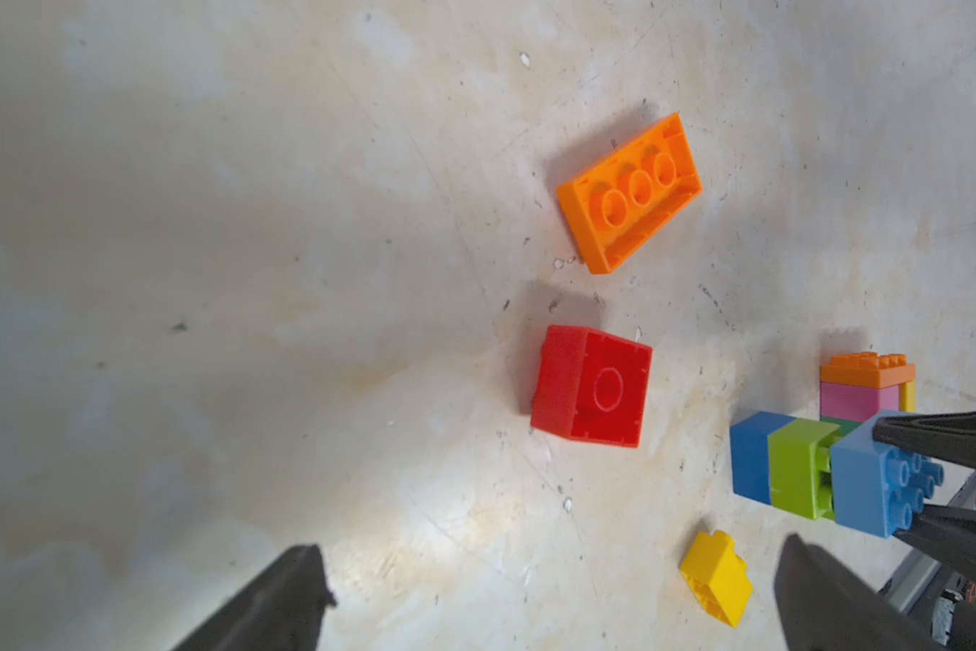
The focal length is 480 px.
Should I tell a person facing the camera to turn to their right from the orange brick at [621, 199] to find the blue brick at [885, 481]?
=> No.
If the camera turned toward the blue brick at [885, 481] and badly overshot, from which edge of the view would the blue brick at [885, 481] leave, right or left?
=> Left.
